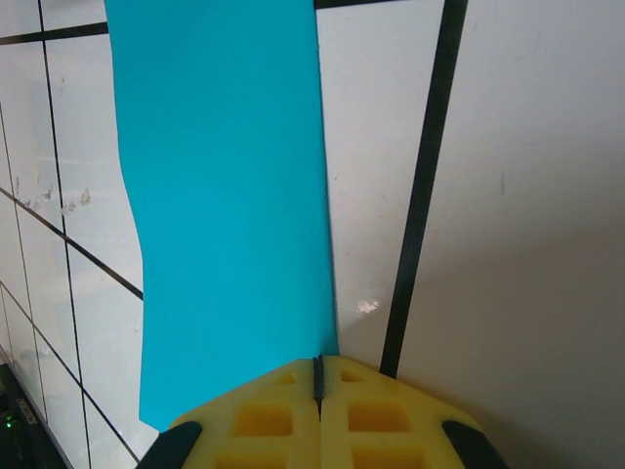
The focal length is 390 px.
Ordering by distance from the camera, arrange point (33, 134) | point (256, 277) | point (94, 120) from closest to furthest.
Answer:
point (256, 277), point (94, 120), point (33, 134)

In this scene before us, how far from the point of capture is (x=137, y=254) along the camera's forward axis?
15.4 cm

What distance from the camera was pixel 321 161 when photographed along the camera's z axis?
84 millimetres

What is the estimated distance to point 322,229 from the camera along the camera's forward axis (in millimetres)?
87

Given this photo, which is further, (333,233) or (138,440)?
(138,440)

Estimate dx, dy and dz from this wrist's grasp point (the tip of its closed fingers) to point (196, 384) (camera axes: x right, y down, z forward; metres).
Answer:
(-0.044, 0.019, 0.046)

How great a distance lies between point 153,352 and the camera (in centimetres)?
15.9

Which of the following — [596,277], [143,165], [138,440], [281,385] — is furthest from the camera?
[138,440]

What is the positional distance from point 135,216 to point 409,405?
0.123 metres

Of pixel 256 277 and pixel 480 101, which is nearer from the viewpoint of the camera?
pixel 480 101

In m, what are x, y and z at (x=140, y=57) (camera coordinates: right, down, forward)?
(-0.057, -0.060, 0.126)

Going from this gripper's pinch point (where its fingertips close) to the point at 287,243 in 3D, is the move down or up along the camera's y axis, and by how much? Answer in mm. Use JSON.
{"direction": "up", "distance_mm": 33}

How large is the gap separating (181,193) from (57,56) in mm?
112

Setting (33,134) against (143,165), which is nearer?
(143,165)

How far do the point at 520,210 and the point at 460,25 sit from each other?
0.031 meters

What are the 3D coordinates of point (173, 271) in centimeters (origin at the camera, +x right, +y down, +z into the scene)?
(-4.9, 1.1, 13.6)

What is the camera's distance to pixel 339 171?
82 mm

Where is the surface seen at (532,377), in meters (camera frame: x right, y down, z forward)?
(0.037, 0.023, 0.064)

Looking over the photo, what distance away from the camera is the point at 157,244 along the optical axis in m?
0.140

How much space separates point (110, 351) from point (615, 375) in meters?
0.206

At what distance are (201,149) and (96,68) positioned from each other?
0.076 metres

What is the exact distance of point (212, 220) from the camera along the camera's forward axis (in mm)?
115

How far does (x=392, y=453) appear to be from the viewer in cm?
5.8

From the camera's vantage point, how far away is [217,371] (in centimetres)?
12.9

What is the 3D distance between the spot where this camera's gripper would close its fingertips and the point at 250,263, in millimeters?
36

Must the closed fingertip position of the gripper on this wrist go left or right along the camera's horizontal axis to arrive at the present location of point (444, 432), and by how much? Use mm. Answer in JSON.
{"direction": "right", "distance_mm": 19}

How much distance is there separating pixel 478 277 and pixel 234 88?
0.073 meters
